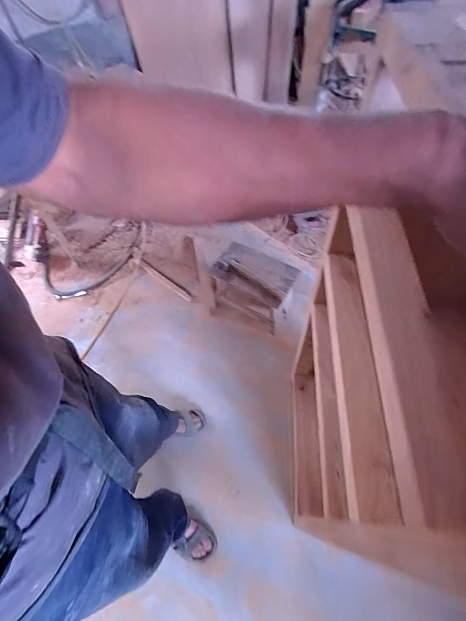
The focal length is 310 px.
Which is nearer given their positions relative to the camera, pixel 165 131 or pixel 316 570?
pixel 165 131

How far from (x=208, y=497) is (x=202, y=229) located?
138.0 centimetres

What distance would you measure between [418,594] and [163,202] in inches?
52.14

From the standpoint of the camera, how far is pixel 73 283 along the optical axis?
170.6cm

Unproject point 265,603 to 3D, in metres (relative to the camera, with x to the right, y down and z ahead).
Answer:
(0.105, 0.933, 0.975)

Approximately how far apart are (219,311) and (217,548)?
95.4 cm

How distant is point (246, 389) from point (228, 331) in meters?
0.29

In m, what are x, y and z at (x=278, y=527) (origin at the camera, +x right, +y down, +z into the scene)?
(0.159, 0.758, 1.070)

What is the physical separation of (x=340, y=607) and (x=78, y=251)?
199.0 cm

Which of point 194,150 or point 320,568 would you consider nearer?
point 194,150

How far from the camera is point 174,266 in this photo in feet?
5.88

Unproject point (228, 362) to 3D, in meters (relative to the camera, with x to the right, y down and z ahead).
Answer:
(-0.022, 0.246, 1.459)

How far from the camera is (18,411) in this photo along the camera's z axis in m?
0.22

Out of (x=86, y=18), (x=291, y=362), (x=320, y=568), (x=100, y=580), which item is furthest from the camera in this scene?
(x=86, y=18)

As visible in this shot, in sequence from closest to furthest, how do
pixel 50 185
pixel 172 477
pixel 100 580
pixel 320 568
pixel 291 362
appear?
pixel 50 185
pixel 100 580
pixel 320 568
pixel 172 477
pixel 291 362

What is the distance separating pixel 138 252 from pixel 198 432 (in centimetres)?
108.9

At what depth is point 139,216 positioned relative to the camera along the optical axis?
21.4cm

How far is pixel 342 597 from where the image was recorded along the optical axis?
95.7cm

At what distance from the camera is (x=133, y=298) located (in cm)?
165.8

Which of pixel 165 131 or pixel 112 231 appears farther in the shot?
pixel 112 231

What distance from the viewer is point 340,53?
80.07 inches

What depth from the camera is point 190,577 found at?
3.316 ft

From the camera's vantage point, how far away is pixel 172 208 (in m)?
0.20
